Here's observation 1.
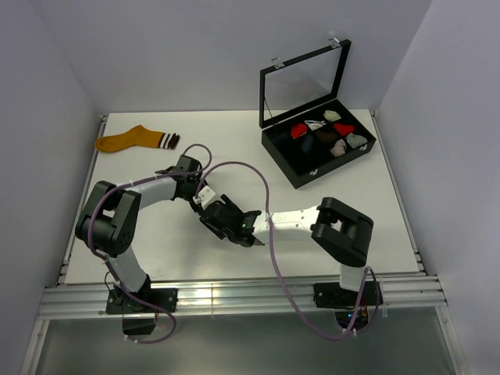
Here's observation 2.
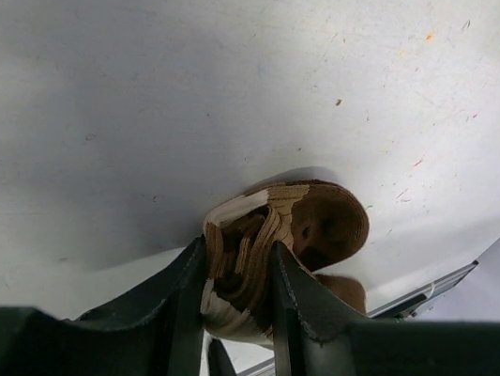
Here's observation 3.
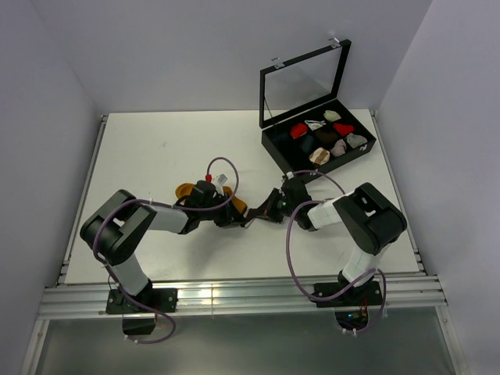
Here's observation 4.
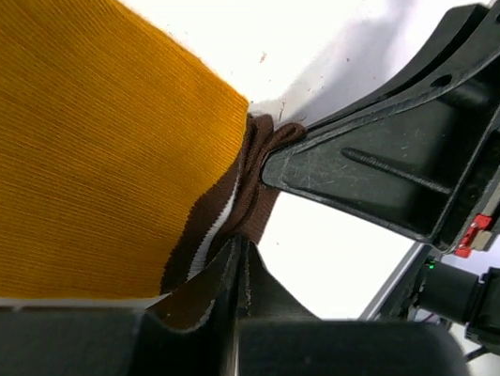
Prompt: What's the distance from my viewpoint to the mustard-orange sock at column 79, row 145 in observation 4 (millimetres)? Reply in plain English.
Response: Close to 104 millimetres.

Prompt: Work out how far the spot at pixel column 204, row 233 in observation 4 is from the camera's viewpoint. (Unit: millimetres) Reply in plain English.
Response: Looks like 150 millimetres.

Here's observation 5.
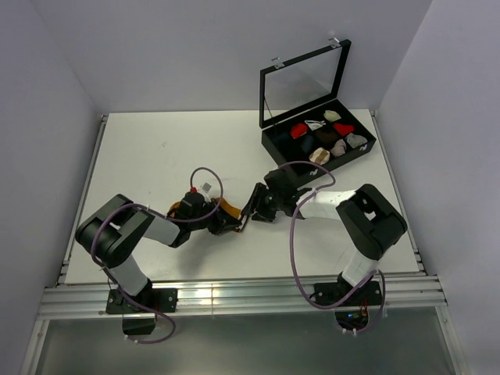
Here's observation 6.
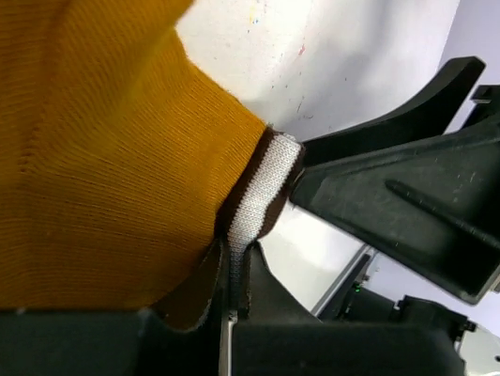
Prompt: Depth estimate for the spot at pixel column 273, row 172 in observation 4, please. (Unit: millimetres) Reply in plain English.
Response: 151 millimetres or so.

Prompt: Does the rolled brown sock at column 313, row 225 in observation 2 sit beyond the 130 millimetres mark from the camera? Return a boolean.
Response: True

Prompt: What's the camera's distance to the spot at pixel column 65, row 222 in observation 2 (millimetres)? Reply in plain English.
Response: Roughly 110 millimetres from the viewpoint.

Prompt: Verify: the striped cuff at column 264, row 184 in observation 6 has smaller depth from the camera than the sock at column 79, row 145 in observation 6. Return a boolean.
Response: False

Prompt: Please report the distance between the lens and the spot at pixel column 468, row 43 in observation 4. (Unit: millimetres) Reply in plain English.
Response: Approximately 147 millimetres.

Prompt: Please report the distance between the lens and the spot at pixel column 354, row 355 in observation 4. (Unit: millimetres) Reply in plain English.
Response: It's roughly 31 millimetres from the lens.

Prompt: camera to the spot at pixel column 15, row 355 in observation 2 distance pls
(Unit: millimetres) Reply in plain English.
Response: 33 millimetres from the camera.

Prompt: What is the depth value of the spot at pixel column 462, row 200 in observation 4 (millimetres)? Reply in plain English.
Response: I'd estimate 146 millimetres.

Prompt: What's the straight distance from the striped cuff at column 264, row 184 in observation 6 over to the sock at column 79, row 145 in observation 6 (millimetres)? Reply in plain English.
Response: About 73 millimetres.

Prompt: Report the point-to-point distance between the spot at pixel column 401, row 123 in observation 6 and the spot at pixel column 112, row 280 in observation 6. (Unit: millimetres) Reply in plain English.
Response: My estimate is 151 millimetres.

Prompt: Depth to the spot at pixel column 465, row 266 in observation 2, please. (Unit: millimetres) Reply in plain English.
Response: Around 651 millimetres.

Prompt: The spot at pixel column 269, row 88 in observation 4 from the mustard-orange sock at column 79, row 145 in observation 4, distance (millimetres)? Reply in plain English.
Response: They're about 85 millimetres apart.

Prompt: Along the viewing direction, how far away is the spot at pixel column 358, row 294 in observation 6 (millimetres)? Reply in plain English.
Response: About 475 millimetres.

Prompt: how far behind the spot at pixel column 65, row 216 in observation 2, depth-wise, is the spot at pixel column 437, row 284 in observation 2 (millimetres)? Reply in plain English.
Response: About 484 millimetres further away.

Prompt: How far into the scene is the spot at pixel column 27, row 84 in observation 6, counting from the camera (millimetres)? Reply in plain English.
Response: That's 66 millimetres.

